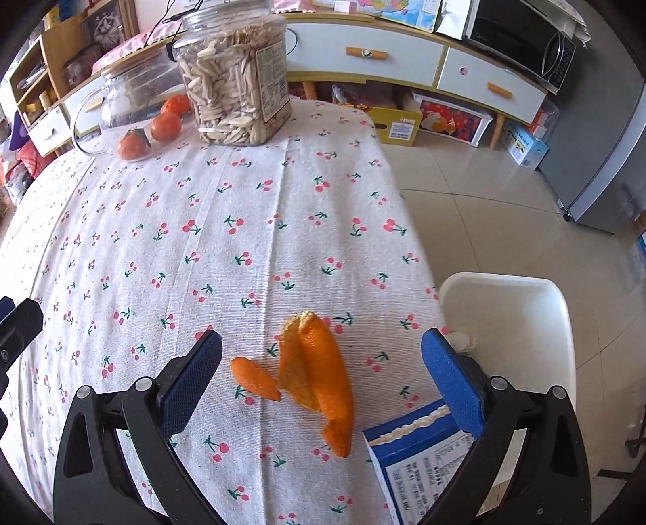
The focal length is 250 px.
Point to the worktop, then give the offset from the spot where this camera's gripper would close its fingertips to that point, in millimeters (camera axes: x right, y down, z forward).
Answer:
(202,226), offset (-94, -65, 45)

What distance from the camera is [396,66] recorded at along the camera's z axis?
21.84 inches

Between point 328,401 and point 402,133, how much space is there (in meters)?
0.808

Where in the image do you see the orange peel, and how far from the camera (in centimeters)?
(319,370), 11.5 centimeters

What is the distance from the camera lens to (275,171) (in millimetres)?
202

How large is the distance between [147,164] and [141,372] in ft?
0.716

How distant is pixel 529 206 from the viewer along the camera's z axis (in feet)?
2.206

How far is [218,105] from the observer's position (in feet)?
0.607

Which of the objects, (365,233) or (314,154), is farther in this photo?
(314,154)

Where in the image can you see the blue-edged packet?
(420, 465)

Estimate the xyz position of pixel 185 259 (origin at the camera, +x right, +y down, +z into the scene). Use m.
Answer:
(-0.099, -0.003, 0.161)

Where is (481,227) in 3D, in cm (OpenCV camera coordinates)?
(44.8, -10.1, 60.1)

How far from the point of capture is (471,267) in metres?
0.538

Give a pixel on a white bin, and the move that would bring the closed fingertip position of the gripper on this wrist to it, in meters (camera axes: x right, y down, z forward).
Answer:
(525, 323), offset (0.299, 0.052, 0.141)

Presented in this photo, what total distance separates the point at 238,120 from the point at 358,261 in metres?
0.173

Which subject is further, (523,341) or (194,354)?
(523,341)

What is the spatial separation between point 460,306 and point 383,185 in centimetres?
17.0

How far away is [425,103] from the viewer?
2.306 ft

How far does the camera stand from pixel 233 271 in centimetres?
15.8

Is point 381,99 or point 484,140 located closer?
point 381,99

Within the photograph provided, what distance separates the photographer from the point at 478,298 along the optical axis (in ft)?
0.809
